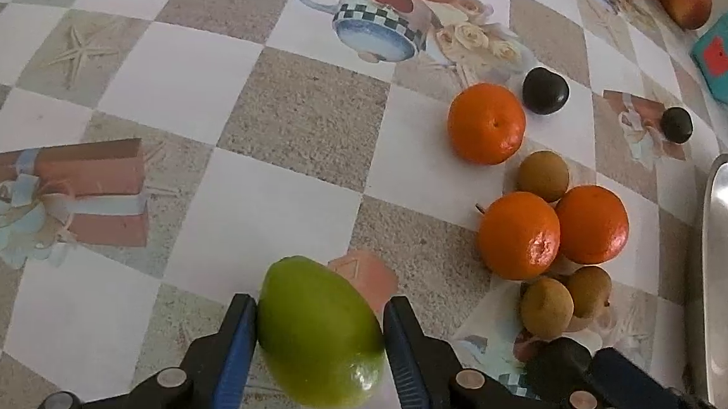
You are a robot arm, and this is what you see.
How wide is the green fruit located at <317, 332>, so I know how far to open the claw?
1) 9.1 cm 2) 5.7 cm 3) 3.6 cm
3

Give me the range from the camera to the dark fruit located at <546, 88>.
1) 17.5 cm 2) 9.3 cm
1

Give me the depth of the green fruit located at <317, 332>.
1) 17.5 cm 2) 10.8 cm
2

